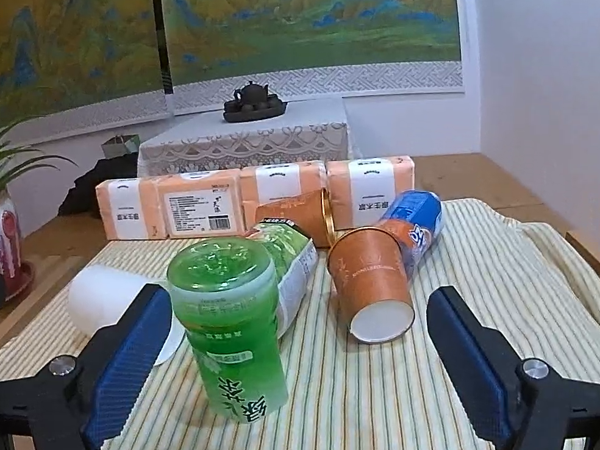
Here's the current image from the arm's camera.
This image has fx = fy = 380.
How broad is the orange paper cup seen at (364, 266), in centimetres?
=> 5.7
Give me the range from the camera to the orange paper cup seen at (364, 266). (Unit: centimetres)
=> 29.7
